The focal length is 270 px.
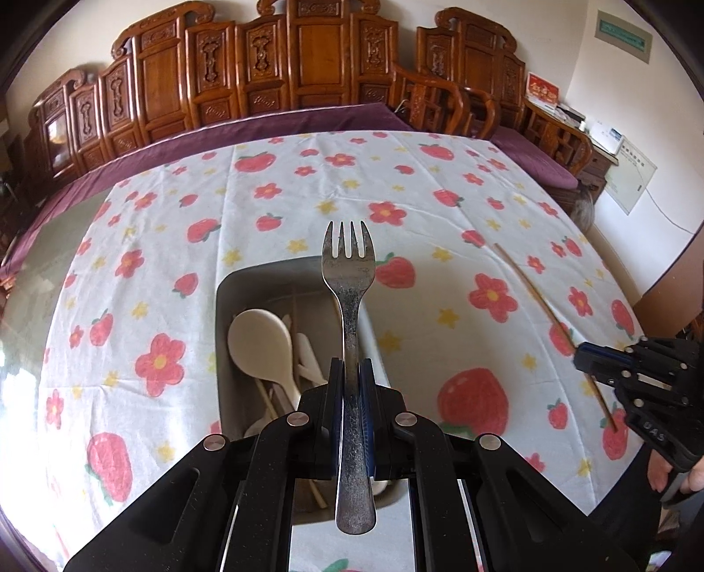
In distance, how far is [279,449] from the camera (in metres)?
0.064

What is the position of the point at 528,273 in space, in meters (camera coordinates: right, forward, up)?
(0.253, 0.328, 0.037)

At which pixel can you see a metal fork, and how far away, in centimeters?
(351, 308), 12.9 centimeters

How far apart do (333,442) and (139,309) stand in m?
0.314

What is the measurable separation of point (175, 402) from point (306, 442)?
0.692 ft

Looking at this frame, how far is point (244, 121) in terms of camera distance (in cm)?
85.5

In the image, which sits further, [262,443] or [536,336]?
[536,336]

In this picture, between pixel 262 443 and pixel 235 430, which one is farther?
pixel 235 430

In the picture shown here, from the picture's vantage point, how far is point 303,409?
88 mm

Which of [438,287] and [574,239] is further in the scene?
[574,239]

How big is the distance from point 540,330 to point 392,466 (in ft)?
1.010

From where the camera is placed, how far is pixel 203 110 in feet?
2.690

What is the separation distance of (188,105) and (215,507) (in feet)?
4.344

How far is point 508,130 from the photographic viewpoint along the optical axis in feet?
3.498

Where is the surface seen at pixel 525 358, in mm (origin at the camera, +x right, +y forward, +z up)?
(196, 255, -66)

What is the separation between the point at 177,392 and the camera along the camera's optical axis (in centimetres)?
21.2

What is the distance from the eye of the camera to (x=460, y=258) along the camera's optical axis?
329 mm

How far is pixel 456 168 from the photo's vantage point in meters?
0.476
